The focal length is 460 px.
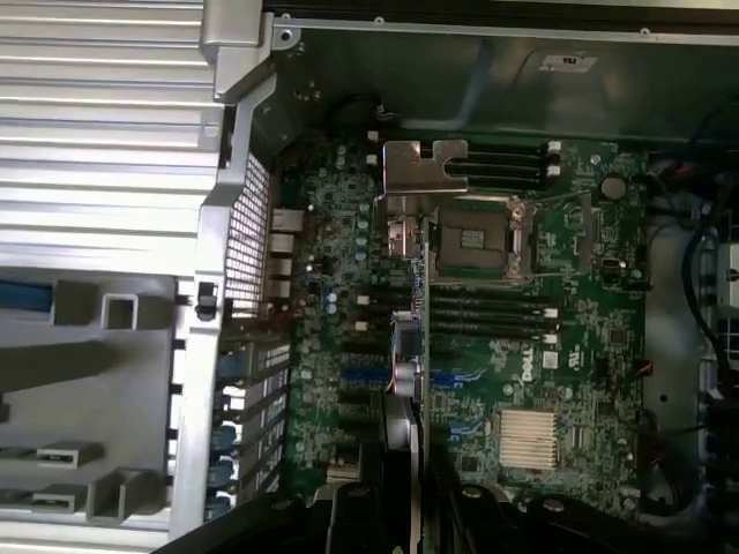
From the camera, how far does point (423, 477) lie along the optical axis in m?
0.125

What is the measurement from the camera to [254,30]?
24.2cm

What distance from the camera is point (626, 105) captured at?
32.1 cm

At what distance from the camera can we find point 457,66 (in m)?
0.287

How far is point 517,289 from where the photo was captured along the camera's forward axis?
37.3 cm

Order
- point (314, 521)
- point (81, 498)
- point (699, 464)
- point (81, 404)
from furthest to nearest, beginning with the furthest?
point (81, 404)
point (81, 498)
point (699, 464)
point (314, 521)

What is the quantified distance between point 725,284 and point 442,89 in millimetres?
229

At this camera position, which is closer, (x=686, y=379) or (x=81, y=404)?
(x=686, y=379)

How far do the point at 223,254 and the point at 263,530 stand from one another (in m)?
0.165

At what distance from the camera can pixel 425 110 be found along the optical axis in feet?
1.180

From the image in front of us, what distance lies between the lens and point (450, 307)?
372 mm

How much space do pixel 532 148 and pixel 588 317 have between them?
148 mm

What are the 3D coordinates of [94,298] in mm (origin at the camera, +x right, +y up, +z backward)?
(-248, -14, -407)

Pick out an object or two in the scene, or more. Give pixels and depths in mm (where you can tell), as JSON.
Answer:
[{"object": "gpu", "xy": [424, 300]}, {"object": "CPU socket", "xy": [473, 241], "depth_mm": 376}]

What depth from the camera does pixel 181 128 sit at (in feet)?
1.385

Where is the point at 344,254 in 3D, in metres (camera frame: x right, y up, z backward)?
(-0.020, 0.023, -0.380)

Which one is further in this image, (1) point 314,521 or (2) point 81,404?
(2) point 81,404

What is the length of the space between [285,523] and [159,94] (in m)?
0.444
